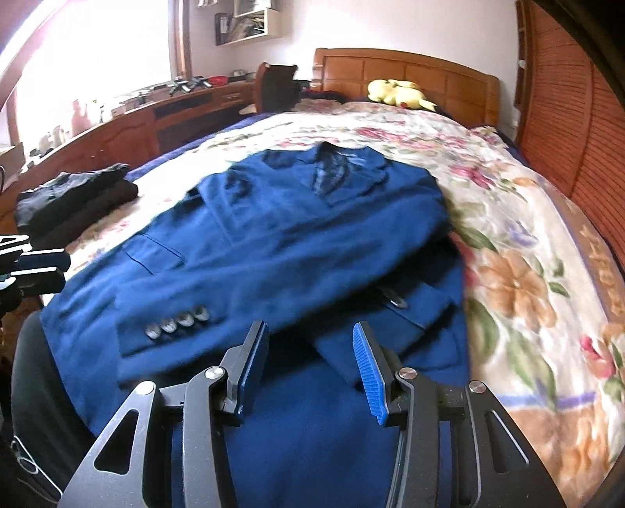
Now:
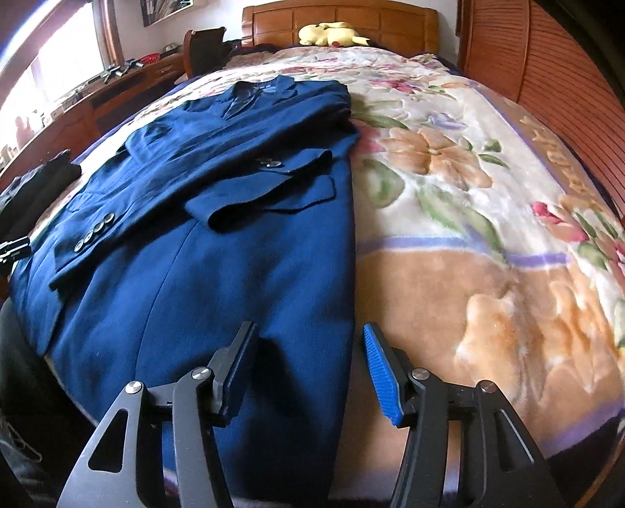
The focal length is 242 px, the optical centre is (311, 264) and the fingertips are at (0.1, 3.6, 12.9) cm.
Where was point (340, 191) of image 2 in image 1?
[462, 354]
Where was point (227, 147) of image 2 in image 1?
[346, 260]
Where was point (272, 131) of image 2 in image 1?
[390, 249]
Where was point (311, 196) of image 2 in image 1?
[439, 356]
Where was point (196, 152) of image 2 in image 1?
[313, 258]
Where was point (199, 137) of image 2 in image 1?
[302, 225]
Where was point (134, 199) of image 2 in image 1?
[239, 303]
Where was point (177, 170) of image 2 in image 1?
[293, 279]
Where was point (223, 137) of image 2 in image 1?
[332, 235]
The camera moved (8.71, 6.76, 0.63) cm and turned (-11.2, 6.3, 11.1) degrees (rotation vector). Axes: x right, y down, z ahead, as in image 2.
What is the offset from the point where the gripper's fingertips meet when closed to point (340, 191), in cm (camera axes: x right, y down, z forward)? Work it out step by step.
Match in image 1: (462, 354)
Lens distortion: too large to triangulate
Depth by eye ≈ 17.7 cm
Right of the camera ≈ 2.2 cm
Down from the camera ≈ -5.5 cm
Offset = (right, down, depth) − fingertips = (2.2, -5.5, 17.7) − (0.1, 3.6, 12.9) = (2.1, -9.1, 4.8) cm
Between the fingers? no
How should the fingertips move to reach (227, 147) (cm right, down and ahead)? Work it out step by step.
Match in image 1: (346, 260)
Lens distortion: too large to triangulate
Depth by eye ≈ 20.8 cm
Right of the camera ≈ -8.2 cm
Down from the camera ≈ -11.5 cm
Offset = (right, down, depth) − fingertips = (-8.2, -11.5, 20.8) − (0.1, 3.6, 12.9) = (-8.3, -15.1, 7.9) cm
Between the fingers? no
